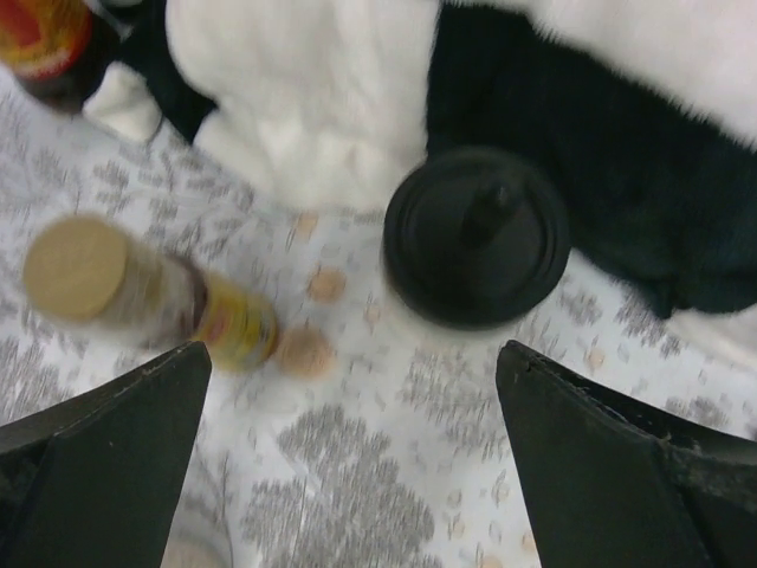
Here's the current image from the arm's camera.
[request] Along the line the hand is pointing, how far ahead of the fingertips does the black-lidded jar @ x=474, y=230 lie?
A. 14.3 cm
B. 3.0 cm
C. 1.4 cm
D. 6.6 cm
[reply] B
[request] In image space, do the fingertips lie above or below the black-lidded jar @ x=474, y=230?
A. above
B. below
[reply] B
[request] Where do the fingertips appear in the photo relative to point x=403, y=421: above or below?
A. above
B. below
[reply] A
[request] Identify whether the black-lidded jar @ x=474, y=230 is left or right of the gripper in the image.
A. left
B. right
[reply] B
